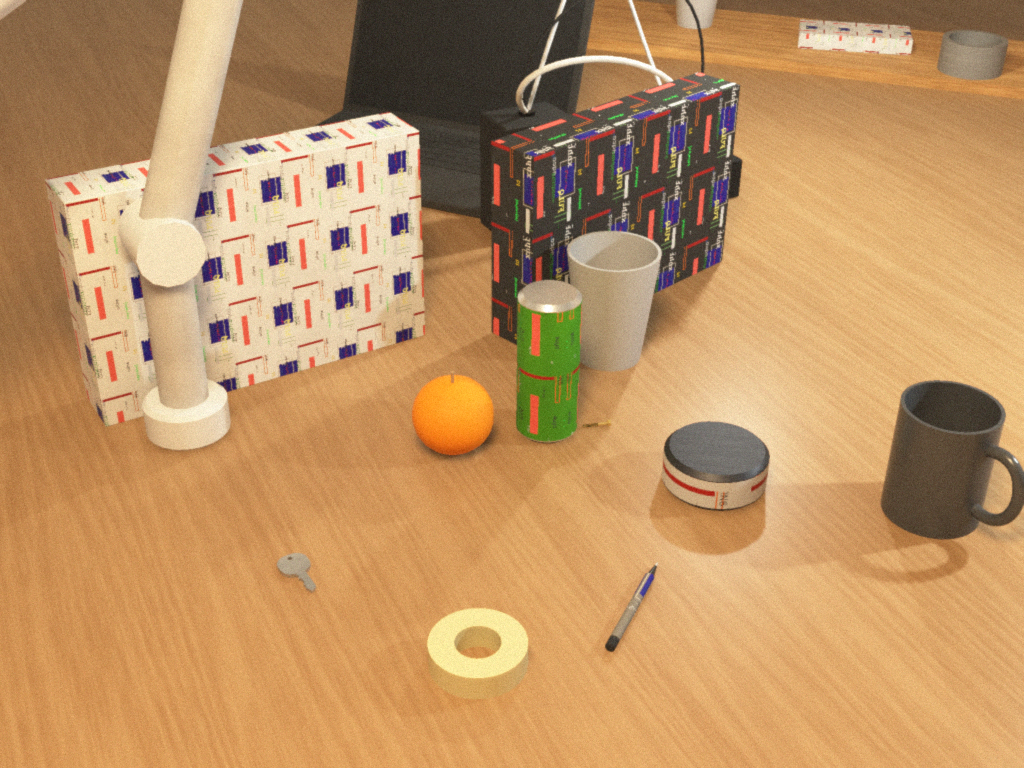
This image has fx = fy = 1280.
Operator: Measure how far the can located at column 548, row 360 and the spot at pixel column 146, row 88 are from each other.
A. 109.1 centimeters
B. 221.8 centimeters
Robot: A
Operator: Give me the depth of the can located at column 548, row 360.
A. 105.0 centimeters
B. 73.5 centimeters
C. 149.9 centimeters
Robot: A
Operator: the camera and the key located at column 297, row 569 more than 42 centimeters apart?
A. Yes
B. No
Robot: A
